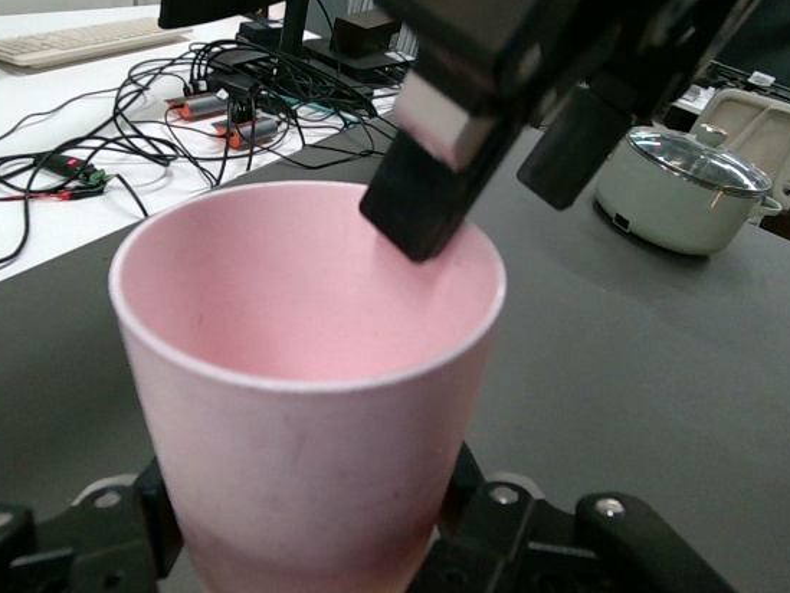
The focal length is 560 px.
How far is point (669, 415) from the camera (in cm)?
61.4
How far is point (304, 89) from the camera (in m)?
1.058
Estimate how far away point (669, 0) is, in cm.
11.5
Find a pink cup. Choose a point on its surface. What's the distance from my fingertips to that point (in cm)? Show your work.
Where the fingertips would meet: at (319, 464), depth ~ 16.4 cm
Pink cup: at (307, 361), depth ~ 14.7 cm
Forward = object depth - fingertip depth = 14.7 - 16.4 = -1.7 cm
Right of the fingertips ~ -0.2 cm
Down from the fingertips ~ -3.4 cm
Total distance = sqrt(forward**2 + right**2 + down**2) = sqrt((-1.7)**2 + (-0.2)**2 + (-3.4)**2) = 3.8 cm
